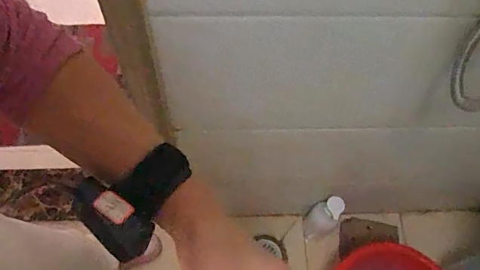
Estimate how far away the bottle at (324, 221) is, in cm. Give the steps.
Endpoints: (302, 228), (345, 204)
Real size ≈ 12.9 cm
Apparent size = √((345 − 302)² + (228 − 204)²) = 49 px
Focal length ≈ 430 px
Distance from the camera = focal length × real size / apparent size = 430 × 12.9 / 49 = 113.2 cm
